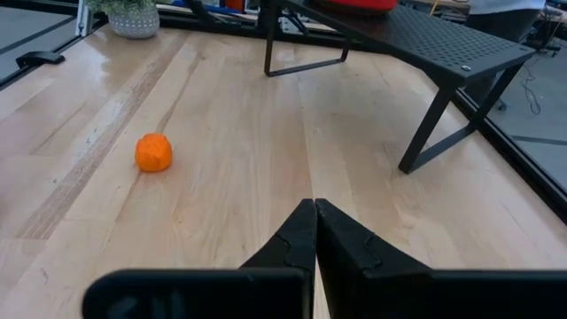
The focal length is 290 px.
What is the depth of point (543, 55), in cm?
403.5
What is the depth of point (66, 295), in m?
0.209
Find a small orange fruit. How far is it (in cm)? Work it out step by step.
Position in the image: (154, 153)
Opposite edges: (153, 133), (153, 171)
Span in pixels = 171 − 133 = 38 px
Actual span ≈ 4.2 cm
Depth = focal length × actual span / span in pixels = 290 × 4.2 / 38 = 32.1 cm
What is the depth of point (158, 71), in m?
0.492
